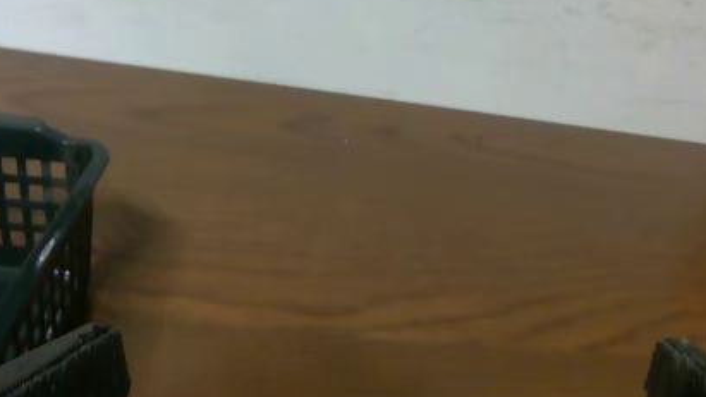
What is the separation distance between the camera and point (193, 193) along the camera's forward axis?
42.4 cm

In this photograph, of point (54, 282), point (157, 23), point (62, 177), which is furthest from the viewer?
point (157, 23)

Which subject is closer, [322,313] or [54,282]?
[54,282]

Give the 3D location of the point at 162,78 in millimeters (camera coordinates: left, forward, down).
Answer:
(197, 582, -125)

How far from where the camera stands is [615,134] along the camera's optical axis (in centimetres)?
64.5

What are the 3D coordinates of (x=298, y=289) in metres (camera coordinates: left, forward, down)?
(0.034, 0.356, 0.057)

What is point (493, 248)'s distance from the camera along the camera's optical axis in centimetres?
42.3

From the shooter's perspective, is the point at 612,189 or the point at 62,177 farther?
the point at 612,189

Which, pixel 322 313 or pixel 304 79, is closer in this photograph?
pixel 322 313

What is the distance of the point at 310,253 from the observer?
0.386 m

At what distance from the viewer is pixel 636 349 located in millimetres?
352

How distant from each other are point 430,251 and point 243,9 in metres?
0.320

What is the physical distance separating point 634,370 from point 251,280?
0.243 meters

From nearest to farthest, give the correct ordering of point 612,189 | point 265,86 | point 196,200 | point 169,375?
point 169,375 < point 196,200 < point 612,189 < point 265,86

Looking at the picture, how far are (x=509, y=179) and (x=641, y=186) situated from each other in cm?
14.7

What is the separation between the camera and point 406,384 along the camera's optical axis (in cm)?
30.8

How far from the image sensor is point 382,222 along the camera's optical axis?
1.410ft

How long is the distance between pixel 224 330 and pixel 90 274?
0.303 feet

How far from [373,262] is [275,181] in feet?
0.381

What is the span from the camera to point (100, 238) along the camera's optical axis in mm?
369

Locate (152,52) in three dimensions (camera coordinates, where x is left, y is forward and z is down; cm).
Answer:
(20.8, 58.3, -15.2)

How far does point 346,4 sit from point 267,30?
8.6 cm

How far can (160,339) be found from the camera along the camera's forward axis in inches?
12.19
